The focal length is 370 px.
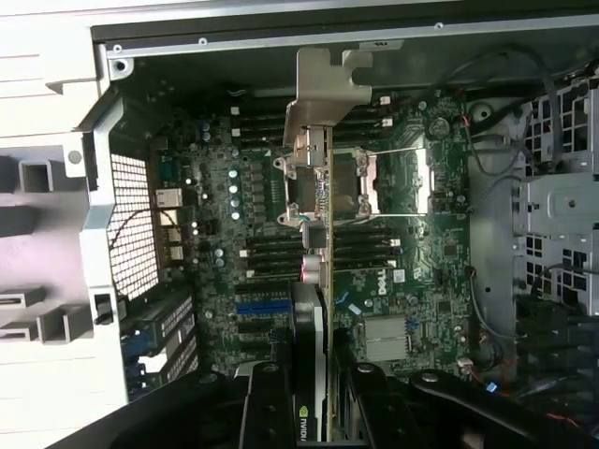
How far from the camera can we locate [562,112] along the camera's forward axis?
1.048ft

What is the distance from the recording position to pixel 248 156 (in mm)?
364

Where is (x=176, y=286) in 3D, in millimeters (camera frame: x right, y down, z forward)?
(-120, 56, 360)

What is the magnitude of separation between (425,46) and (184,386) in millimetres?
262

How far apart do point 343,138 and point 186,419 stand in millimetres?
314

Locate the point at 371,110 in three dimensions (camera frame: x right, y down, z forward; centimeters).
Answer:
(7.0, -11.5, 35.7)

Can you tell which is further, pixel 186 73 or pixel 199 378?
pixel 186 73

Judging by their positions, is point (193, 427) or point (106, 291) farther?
point (106, 291)

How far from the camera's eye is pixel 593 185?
0.292m

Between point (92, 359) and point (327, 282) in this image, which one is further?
point (92, 359)

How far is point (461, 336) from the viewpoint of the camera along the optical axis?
1.233ft

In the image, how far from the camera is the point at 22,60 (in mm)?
375

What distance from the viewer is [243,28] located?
21.3 cm

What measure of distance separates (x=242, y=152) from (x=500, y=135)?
26.5cm

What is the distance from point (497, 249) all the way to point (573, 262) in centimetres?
7.9

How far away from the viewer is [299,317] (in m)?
0.139

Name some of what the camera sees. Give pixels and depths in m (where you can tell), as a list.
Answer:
- gpu (322, 233)
- CPU socket (351, 181): 0.365 m

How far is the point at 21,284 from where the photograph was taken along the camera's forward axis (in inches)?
15.37
